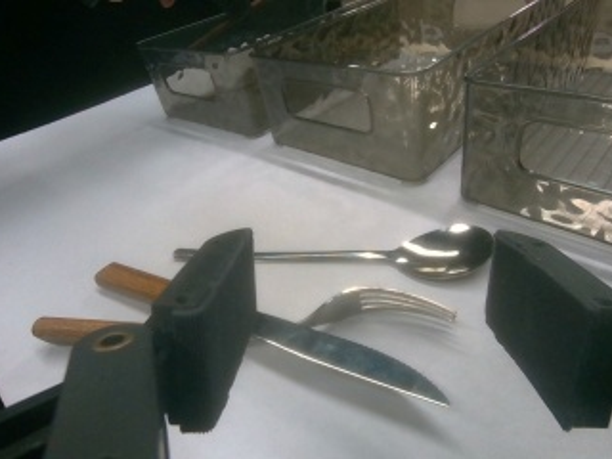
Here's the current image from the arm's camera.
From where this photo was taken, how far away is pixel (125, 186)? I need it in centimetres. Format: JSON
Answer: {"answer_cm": 35.2}
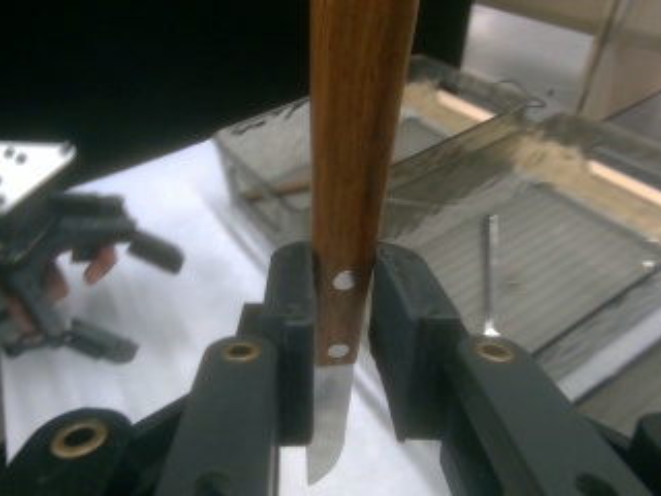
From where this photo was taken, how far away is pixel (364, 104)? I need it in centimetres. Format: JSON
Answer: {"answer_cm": 7.0}
